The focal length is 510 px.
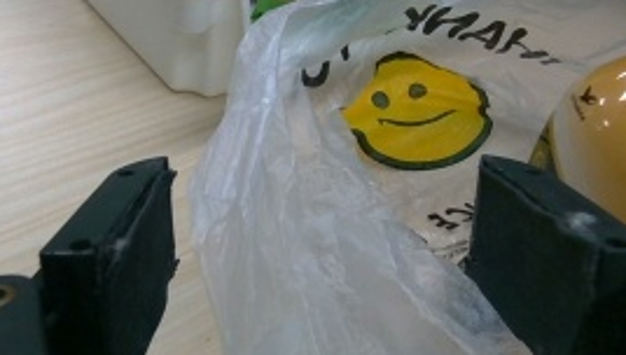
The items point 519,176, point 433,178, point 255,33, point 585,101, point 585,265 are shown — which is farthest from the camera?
point 433,178

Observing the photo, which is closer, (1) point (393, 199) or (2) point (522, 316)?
(2) point (522, 316)

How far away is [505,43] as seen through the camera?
30.3cm

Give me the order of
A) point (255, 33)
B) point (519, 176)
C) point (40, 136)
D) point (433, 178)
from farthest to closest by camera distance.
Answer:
point (433, 178) > point (40, 136) > point (255, 33) > point (519, 176)

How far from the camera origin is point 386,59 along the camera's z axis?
30.7cm

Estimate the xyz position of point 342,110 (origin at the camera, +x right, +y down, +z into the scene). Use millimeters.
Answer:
(16, -37, 282)

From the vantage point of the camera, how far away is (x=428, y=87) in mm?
323

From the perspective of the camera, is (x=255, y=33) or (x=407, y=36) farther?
(x=407, y=36)

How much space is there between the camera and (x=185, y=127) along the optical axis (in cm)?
28.1

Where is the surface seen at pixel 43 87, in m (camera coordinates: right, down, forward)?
(-0.155, -0.052, 0.281)

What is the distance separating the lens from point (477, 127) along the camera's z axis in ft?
1.065

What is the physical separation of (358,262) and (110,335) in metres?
0.109

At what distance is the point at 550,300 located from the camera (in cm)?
8.1

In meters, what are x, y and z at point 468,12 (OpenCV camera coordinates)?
(0.086, -0.092, 0.283)

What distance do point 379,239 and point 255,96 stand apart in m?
0.066

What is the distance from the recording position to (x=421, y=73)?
321mm

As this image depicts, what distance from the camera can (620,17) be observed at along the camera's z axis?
0.266 metres

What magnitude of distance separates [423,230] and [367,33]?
0.106 meters

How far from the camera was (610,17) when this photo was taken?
267 millimetres

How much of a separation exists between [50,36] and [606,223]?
1.103 ft

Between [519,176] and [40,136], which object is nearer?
[519,176]

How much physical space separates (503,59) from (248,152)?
24.2cm

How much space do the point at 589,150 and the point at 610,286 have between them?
69mm
